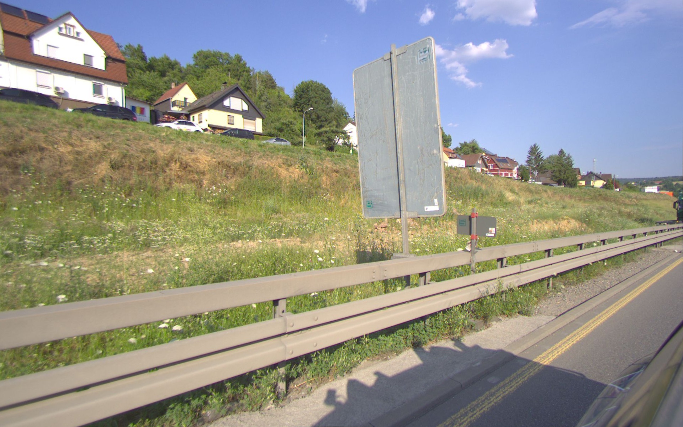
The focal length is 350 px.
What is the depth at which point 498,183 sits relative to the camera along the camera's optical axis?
55.8m

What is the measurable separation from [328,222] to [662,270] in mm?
8376

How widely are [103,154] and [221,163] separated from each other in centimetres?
667

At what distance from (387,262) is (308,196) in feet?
52.3

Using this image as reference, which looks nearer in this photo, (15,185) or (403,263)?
(403,263)

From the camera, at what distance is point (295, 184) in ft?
78.7

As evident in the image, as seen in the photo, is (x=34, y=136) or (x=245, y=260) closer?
(x=245, y=260)

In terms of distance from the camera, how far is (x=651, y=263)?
10.1 meters

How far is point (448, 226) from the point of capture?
1890 centimetres

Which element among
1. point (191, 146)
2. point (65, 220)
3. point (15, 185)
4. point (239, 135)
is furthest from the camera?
point (239, 135)

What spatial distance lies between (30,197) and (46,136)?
529 cm

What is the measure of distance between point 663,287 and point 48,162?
21.2 m

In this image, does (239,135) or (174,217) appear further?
(239,135)

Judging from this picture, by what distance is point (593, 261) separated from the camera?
8.18 m

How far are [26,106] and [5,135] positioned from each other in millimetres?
5541

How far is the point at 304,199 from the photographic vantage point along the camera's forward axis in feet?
76.1

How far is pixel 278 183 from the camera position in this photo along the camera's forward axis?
23.5 metres

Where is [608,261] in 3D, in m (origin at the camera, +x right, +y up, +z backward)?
(6.93, -1.26, -9.01)

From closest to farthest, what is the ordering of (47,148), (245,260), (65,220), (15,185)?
(245,260), (65,220), (15,185), (47,148)

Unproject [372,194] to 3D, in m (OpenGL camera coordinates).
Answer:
(0.49, 0.20, -4.84)

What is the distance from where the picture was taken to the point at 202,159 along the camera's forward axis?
2229 centimetres

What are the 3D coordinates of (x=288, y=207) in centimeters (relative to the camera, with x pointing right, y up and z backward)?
(-290, 13, -2108)

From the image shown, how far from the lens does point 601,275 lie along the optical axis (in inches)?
320
